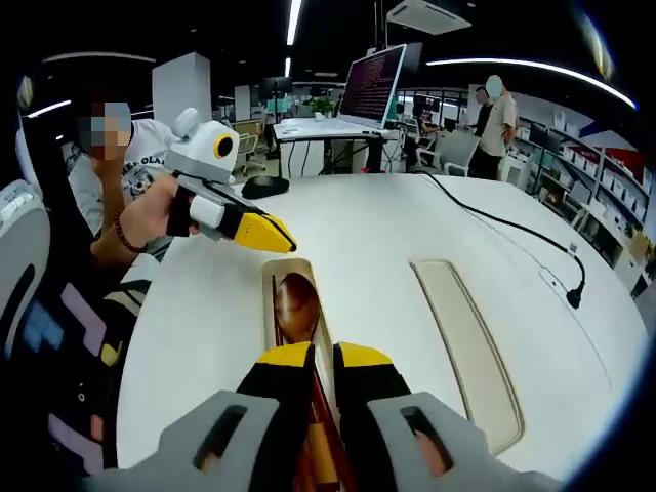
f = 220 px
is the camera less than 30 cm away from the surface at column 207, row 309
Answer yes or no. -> yes
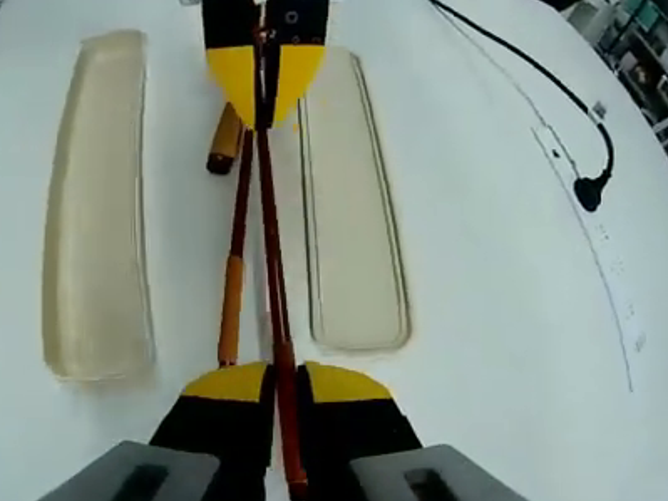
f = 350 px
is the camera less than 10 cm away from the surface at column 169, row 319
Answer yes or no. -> no
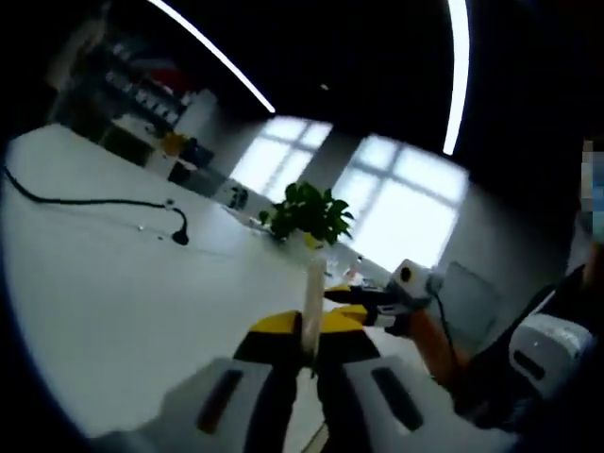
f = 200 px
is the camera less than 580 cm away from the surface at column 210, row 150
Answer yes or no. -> yes
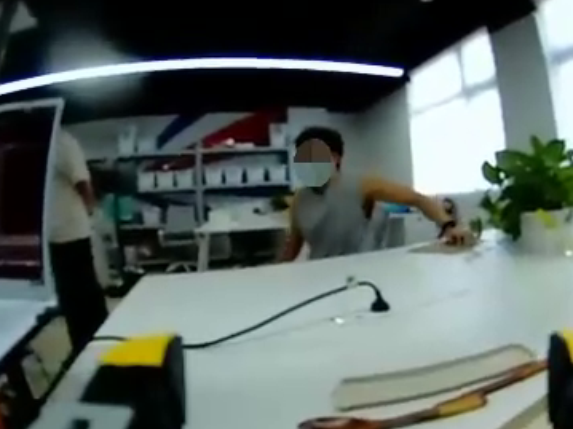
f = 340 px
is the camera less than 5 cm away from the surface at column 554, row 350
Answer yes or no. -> no
